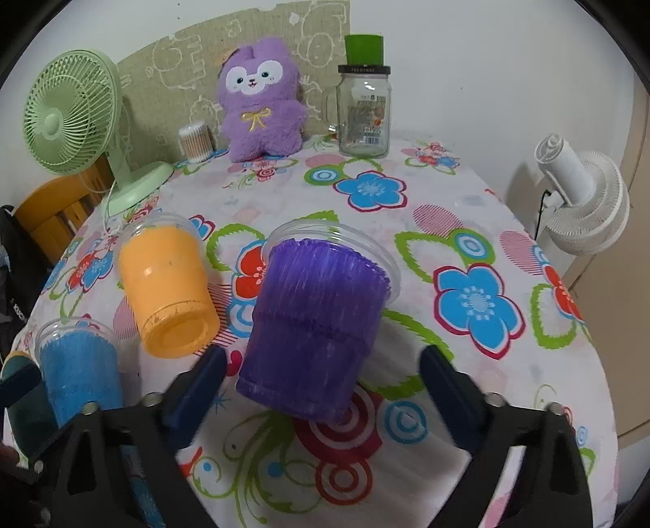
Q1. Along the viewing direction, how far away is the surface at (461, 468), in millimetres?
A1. 91 mm

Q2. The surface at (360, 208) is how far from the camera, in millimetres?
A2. 243 mm

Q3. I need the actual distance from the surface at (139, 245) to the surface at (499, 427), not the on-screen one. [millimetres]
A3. 200 mm

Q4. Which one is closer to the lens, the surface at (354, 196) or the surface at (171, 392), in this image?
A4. The surface at (171, 392)

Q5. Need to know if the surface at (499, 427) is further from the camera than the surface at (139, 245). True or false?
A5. False

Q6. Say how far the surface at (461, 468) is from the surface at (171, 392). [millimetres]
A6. 146 mm

